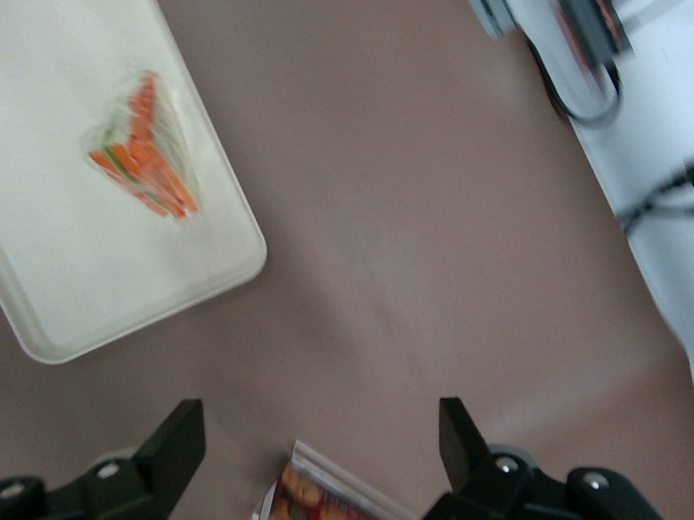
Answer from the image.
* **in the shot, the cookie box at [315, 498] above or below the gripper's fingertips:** below
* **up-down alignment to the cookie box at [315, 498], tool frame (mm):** down by 228
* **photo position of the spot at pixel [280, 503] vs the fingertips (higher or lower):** lower
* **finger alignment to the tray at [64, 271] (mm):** left by 289, then up by 7
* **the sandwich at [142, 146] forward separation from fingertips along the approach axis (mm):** 210
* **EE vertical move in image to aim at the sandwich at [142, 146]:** up
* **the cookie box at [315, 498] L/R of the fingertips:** left
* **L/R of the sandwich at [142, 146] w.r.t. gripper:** left
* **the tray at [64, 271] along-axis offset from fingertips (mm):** 275
